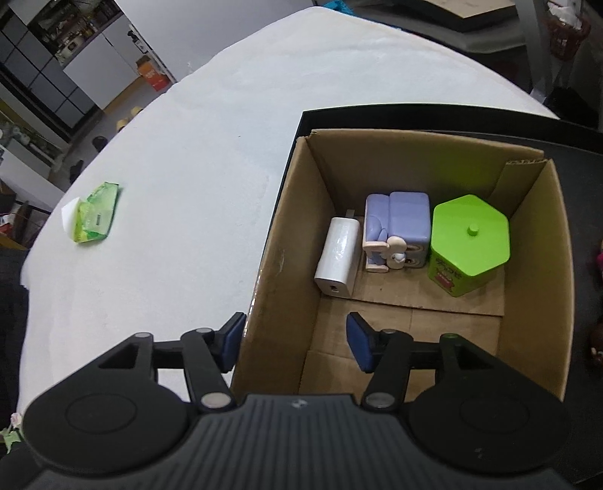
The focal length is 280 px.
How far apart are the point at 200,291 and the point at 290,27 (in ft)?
1.761

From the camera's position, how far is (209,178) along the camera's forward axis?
0.315 metres

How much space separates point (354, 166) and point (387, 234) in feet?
0.153

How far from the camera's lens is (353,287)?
0.199 m

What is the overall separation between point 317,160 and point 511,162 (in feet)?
0.392

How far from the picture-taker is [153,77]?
1529 millimetres

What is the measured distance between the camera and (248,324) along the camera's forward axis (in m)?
0.126

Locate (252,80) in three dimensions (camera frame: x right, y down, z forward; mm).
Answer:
(-74, -272, 384)

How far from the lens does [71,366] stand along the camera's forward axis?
289mm

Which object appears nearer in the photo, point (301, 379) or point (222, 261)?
point (301, 379)

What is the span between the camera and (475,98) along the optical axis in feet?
0.766

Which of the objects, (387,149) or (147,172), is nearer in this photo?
(387,149)

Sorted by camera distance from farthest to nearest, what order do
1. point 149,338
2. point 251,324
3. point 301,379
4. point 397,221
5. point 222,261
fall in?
point 222,261
point 301,379
point 397,221
point 251,324
point 149,338

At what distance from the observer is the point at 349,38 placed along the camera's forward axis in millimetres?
353

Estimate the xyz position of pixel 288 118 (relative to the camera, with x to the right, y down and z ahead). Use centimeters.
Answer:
(-1.2, -16.0, 31.1)

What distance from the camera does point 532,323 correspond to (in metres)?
0.108

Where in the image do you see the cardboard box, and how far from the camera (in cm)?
(377, 181), 17.2 cm

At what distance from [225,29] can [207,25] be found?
0.332 feet
